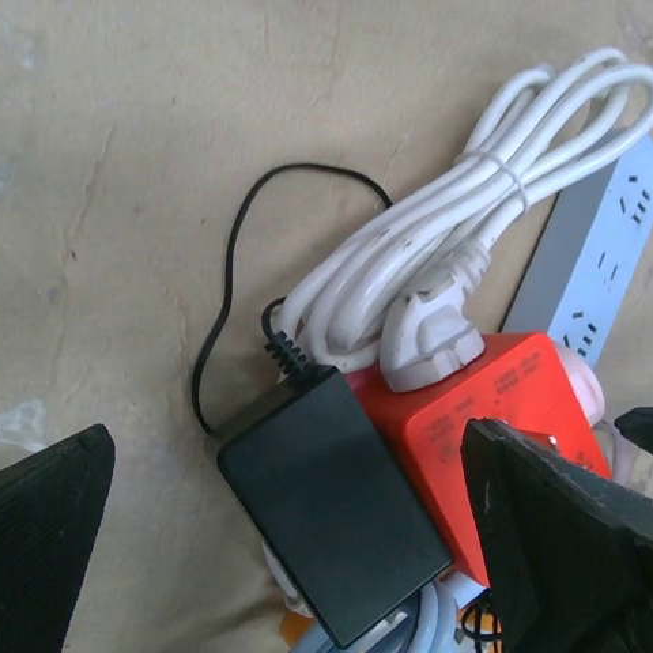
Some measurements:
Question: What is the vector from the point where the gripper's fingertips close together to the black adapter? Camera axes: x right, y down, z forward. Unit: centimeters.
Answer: (0.4, 1.5, 1.6)

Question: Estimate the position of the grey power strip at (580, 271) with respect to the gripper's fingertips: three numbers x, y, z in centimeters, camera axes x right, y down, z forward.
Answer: (12.1, -5.1, 11.1)

